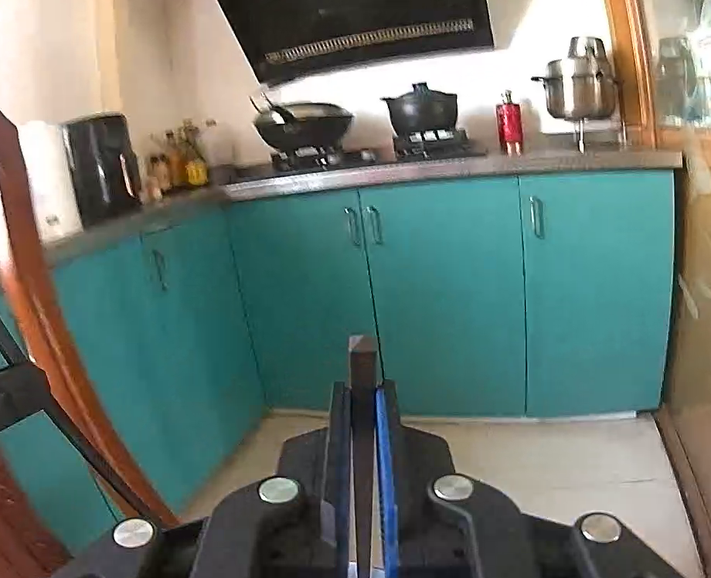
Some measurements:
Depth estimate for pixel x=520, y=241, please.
1160 millimeters
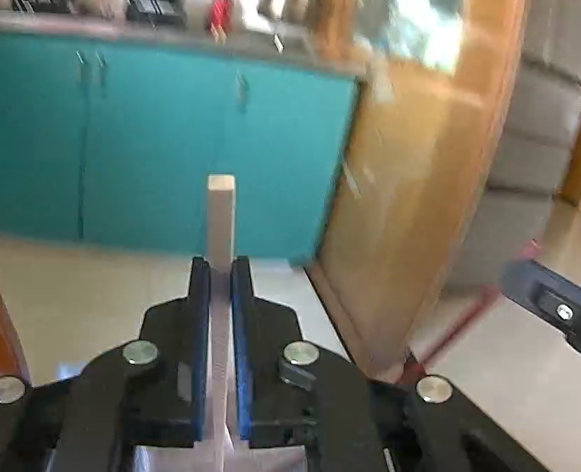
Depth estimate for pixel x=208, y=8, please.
1489 millimeters
